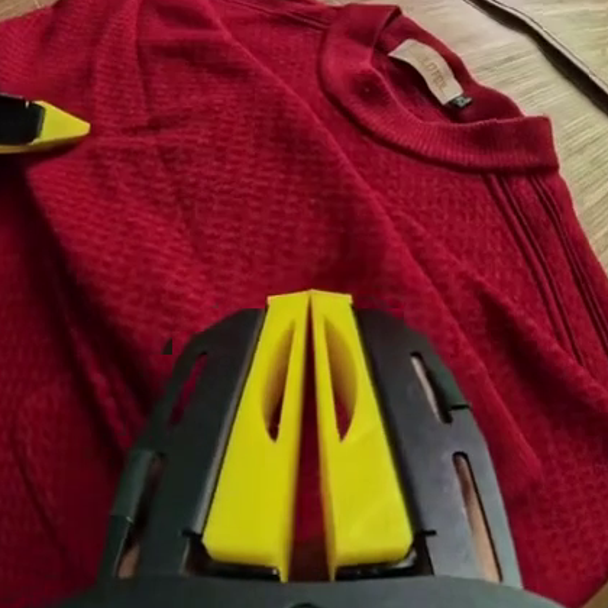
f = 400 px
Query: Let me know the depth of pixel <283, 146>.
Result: 222mm.
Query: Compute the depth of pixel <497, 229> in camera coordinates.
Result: 228mm.
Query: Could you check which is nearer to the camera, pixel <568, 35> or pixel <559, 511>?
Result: Pixel <559, 511>.
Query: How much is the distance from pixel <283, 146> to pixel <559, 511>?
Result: 244mm.
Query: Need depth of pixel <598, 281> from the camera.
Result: 212mm.
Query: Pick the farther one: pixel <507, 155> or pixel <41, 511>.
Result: Pixel <507, 155>.
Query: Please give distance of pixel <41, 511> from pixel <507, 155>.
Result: 343mm.
